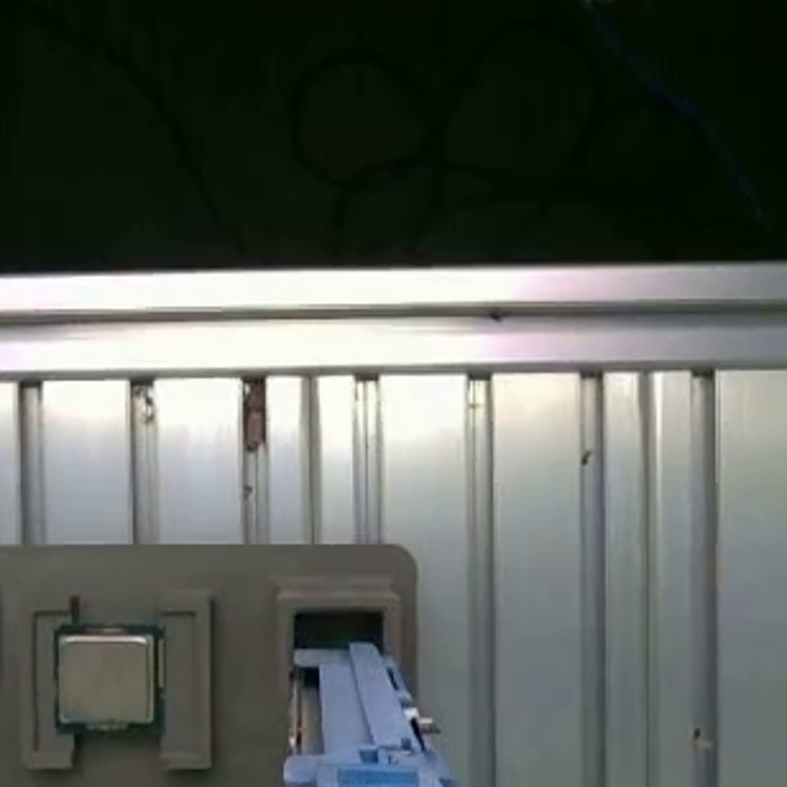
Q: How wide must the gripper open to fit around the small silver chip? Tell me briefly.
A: To fit around the small silver chip, the fingers should spread 3.4 centimetres.
